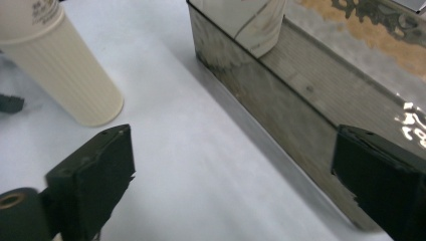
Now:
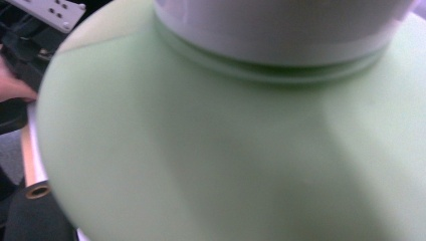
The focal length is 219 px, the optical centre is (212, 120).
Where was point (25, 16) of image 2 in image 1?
out of view
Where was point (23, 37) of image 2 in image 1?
out of view
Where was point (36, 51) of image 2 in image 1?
out of view
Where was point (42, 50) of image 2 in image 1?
out of view
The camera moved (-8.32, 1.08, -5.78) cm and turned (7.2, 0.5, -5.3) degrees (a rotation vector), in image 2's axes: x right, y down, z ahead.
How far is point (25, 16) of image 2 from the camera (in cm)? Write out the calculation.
Match in image 1: out of view, so can't triangulate
Depth ≈ 22.3 cm
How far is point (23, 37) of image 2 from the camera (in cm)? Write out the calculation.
Match in image 1: out of view, so can't triangulate
Depth ≈ 22.7 cm
